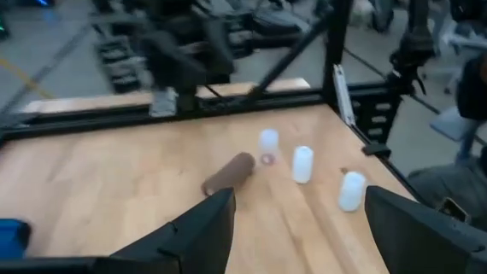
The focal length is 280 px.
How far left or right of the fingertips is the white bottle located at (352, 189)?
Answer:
It comes to 4.2 inches right.
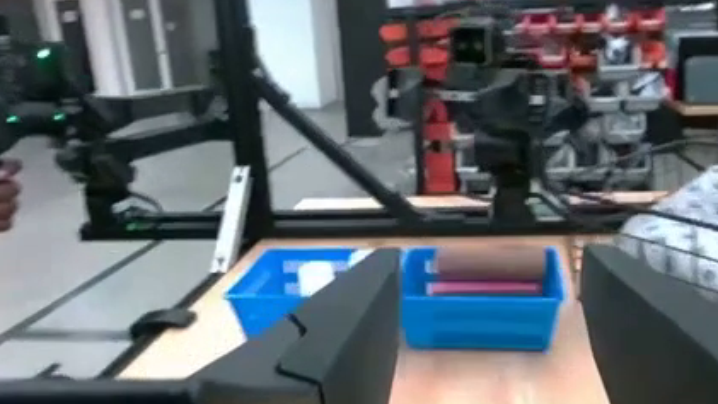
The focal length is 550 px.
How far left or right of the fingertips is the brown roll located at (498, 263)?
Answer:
It comes to 1.9 inches right.
